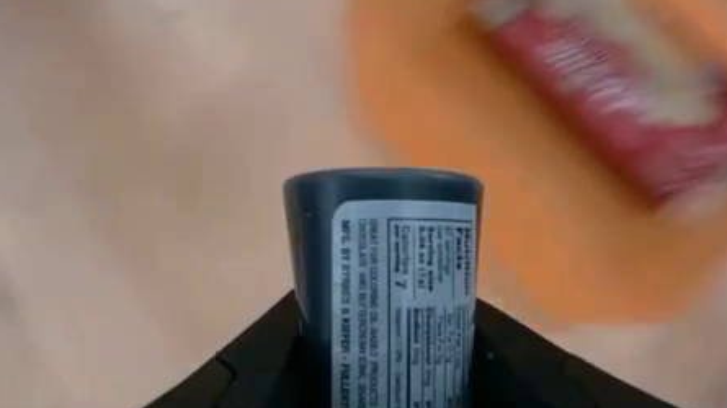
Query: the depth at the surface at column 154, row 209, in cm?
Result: It's roughly 25.3 cm from the lens.
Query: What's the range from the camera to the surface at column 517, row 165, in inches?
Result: The camera is 11.3 in from the surface at column 517, row 165.
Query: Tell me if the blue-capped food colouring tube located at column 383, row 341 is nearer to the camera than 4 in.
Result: yes
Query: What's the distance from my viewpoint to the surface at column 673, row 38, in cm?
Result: I'd say 31.6 cm.
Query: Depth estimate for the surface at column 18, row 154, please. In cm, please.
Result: It's 25.5 cm away.
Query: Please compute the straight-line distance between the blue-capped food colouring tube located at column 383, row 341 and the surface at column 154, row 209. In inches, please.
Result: Around 8.2 in, point to point.
